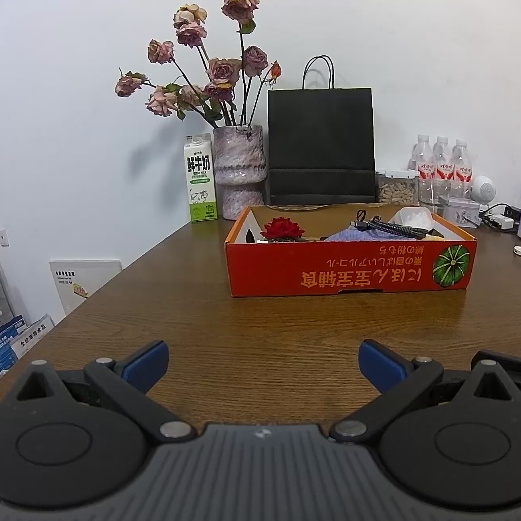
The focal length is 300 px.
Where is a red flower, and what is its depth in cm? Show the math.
Position in the image: (281, 227)
Opposite edges: (265, 228), (300, 228)
Size in pixels = 300 - 265 = 35 px
Actual size ~ 5.1 cm
Depth = focal length * actual size / size in pixels = 300 * 5.1 / 35 = 43.7 cm
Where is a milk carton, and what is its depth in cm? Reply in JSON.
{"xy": [198, 158], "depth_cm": 72.8}
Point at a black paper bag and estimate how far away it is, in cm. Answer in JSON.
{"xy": [321, 131], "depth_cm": 64.7}
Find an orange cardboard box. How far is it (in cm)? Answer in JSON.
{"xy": [311, 266], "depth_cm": 34.8}
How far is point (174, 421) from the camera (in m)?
0.062
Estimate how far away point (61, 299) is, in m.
1.145
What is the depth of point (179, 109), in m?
0.612
